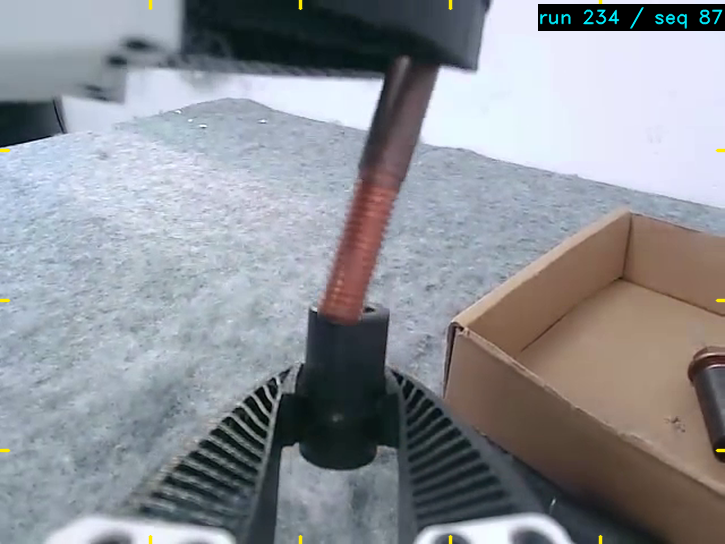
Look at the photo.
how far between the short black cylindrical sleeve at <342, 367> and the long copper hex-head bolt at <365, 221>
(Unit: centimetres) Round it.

3 centimetres

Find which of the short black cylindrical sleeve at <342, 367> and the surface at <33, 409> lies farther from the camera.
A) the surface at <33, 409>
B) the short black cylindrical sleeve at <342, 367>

A

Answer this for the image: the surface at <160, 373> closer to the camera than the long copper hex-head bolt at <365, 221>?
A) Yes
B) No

B

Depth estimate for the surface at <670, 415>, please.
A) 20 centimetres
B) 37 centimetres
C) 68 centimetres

A

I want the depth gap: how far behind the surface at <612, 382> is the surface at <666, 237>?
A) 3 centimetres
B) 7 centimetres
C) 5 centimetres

C

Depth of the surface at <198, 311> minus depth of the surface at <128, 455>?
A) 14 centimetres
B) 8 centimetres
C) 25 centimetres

B

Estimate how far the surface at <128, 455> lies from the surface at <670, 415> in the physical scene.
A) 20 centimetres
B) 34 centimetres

A

